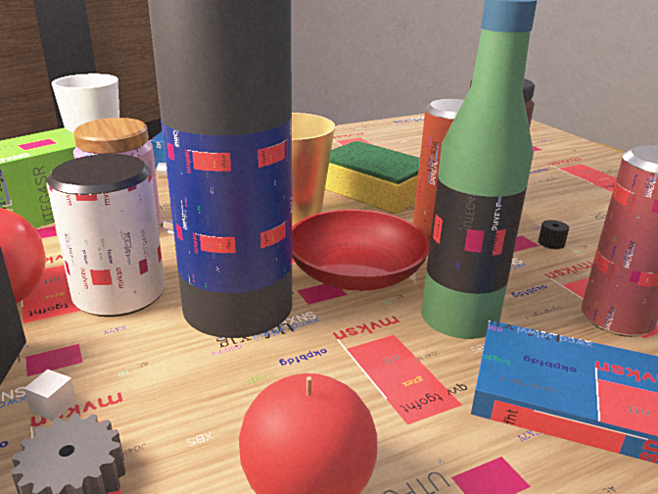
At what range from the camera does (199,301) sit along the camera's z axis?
0.43 m

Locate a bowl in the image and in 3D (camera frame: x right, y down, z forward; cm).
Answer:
(358, 249), at (2.7, 0.2, 55.2)

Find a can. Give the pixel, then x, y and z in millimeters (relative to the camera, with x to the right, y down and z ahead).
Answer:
(108,232), at (-158, -10, 416)

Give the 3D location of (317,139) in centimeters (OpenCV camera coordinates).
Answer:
(-1.0, -9.5, 52.3)

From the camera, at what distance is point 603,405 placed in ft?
1.17

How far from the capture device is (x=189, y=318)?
0.44 meters

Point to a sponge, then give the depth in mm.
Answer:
(373,175), 629 mm

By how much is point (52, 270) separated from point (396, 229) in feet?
1.02

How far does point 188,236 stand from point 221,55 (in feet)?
0.42

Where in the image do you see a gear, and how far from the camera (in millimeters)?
(70, 459), 304 millimeters

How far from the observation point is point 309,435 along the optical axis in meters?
0.27

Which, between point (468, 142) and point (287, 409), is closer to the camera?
point (287, 409)

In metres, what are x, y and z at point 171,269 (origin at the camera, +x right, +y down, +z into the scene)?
(-0.140, 0.020, 0.519)

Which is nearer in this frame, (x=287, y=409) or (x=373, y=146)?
(x=287, y=409)

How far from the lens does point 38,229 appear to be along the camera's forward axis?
57.8 centimetres

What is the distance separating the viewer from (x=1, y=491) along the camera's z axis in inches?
12.23

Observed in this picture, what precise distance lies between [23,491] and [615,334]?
0.41 metres

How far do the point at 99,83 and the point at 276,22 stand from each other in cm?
41.7

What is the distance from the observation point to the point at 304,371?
40.4cm

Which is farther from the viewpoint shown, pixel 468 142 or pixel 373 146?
pixel 373 146

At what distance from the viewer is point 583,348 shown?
40.2cm
